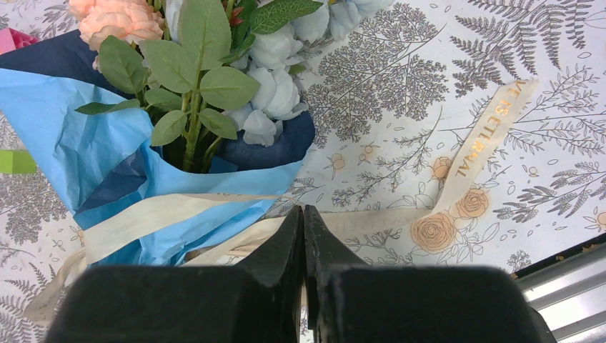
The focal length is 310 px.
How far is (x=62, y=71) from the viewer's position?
0.24 m

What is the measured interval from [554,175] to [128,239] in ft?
1.13

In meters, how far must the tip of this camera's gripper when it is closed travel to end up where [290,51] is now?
0.14

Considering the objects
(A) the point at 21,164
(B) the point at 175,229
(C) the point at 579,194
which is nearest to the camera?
(B) the point at 175,229

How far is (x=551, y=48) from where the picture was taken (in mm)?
255

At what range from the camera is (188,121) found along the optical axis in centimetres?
24.1

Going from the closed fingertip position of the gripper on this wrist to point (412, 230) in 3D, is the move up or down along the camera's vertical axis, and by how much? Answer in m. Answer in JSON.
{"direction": "down", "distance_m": 0.032}

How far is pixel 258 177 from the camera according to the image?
0.753 feet

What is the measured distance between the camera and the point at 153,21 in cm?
26.0

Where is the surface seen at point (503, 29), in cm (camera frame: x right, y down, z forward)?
(16.8, -12.4, 26.0)

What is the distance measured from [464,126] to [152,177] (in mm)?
258

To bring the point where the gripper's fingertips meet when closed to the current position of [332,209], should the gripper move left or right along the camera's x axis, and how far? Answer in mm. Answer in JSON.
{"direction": "right", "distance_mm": 26}

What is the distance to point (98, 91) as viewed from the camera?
241mm

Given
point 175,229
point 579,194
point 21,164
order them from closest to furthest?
point 175,229, point 579,194, point 21,164

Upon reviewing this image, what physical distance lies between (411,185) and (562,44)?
0.549 ft

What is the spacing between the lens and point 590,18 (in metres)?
0.25

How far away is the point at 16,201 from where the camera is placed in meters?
0.36

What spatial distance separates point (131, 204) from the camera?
235mm

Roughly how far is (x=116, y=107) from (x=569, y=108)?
1.208ft

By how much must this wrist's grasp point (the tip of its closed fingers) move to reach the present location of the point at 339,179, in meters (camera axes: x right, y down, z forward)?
(0.032, -0.015, 0.142)

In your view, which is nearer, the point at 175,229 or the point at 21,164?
the point at 175,229

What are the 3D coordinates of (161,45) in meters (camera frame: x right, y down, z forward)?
(-0.102, -0.092, 0.217)

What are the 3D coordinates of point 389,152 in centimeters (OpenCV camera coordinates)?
(7.6, -2.1, 28.2)

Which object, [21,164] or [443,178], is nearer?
[443,178]

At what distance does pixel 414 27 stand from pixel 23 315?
52.9 cm

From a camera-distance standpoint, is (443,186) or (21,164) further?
(21,164)

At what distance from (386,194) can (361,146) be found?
49 mm
